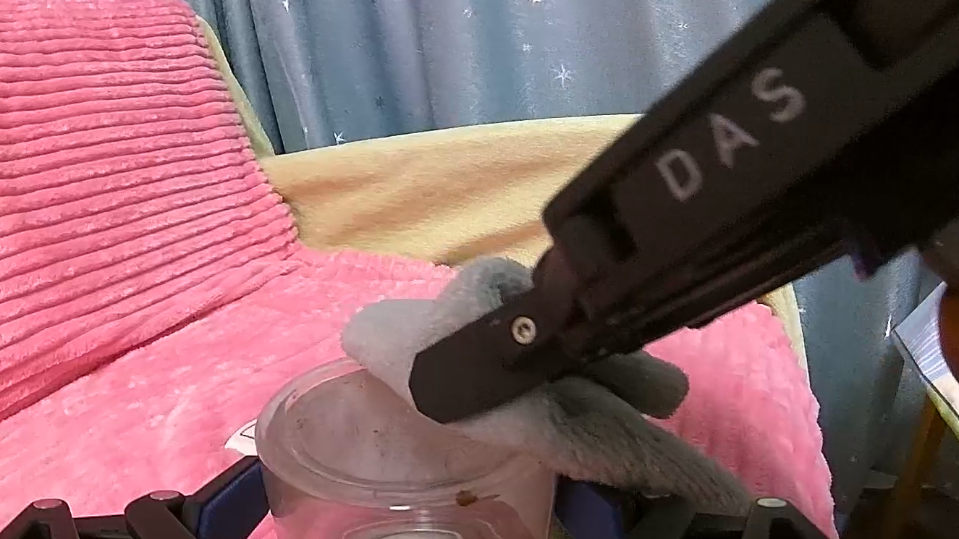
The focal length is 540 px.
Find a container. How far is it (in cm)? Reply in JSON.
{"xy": [399, 514], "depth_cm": 10.4}
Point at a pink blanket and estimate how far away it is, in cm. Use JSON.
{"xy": [77, 286], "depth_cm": 38.1}
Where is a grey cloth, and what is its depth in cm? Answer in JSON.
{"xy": [584, 426], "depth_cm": 10.9}
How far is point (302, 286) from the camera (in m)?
0.56
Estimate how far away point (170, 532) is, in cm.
8.0
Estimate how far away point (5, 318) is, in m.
0.32
